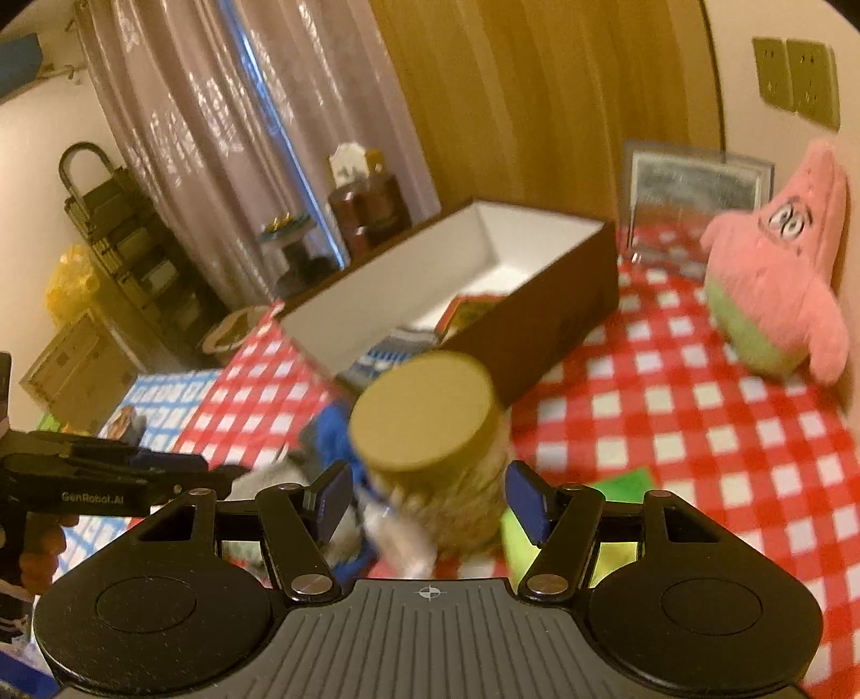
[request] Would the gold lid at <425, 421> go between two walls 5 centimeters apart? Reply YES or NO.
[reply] NO
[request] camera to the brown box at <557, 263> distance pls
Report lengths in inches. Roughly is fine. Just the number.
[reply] 14
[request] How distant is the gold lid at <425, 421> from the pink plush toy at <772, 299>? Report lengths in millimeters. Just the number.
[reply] 315
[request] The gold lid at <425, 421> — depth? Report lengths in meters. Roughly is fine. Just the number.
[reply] 0.23
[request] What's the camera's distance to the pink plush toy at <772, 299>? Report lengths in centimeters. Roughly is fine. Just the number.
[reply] 25
